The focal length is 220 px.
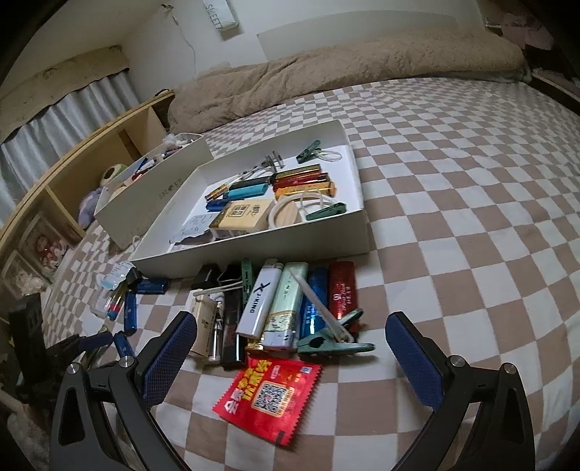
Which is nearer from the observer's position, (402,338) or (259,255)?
(402,338)

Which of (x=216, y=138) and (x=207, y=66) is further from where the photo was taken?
(x=207, y=66)

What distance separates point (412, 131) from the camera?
334 millimetres

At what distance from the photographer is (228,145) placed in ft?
2.051

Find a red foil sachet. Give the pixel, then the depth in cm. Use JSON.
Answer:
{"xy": [268, 399], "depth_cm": 12.5}

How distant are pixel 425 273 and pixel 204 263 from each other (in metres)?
0.216

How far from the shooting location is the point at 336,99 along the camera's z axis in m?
0.614

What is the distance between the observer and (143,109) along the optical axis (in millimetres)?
751

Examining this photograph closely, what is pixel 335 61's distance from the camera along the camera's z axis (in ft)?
2.245

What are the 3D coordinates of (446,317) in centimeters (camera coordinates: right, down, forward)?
(11.1, 4.9, 12.8)

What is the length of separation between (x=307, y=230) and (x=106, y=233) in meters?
0.657

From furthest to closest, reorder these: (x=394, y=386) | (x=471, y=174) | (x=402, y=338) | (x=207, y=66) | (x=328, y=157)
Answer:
(x=207, y=66)
(x=328, y=157)
(x=471, y=174)
(x=394, y=386)
(x=402, y=338)

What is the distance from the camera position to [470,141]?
0.259m

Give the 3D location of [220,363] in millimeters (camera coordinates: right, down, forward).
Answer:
(-59, 95, 161)

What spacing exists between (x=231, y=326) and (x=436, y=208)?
0.233 metres

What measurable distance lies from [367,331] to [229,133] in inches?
32.62

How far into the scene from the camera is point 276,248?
19.7 centimetres

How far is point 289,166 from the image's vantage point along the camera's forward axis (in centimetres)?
37.0
